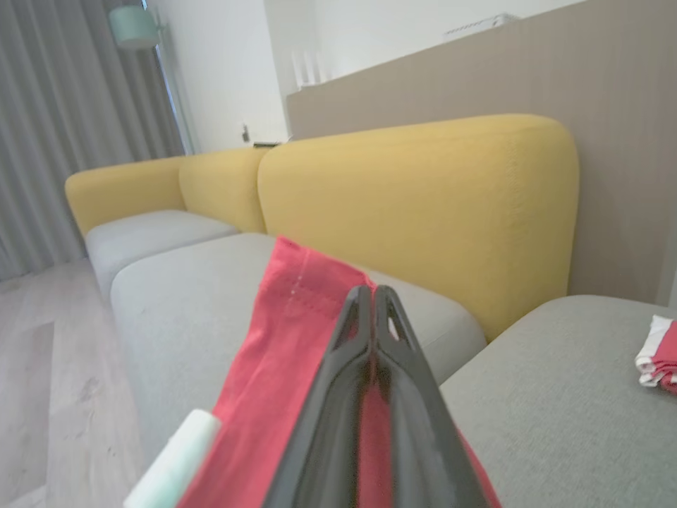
What's the camera's distance to the spot at pixel (10, 214), in m?
Answer:
2.61 meters.
What's the camera's distance to the spot at pixel (206, 288), in m?
Answer:
0.87 meters.
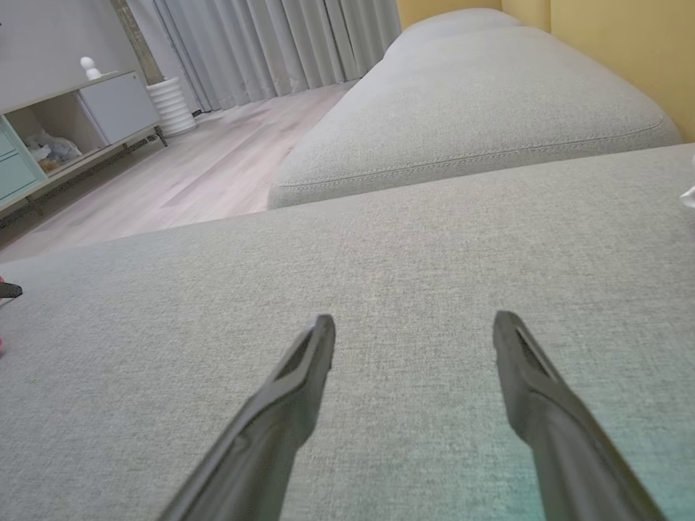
What's the camera's distance to the spot at pixel (160, 74), in m?
Answer:
3.13 meters.
What's the camera's distance to the spot at pixel (44, 91), in m?
Answer:
2.54 meters.
